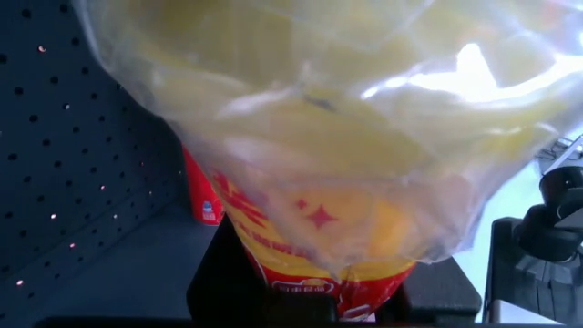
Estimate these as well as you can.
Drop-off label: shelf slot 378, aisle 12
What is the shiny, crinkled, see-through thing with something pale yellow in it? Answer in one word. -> Bag
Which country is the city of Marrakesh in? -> Morocco
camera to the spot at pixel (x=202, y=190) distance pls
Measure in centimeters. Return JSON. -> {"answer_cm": 35.9}
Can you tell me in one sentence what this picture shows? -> A shiny clear plastic bag with pale yellow contents fills much of the view above red and yellow packaging, with a red object and a dark surface dotted with holes behind it.
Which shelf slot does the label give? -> Slot 378
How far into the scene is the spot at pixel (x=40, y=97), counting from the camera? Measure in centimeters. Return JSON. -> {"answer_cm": 22.8}
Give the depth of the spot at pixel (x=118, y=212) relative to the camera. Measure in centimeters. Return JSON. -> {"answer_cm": 34.0}
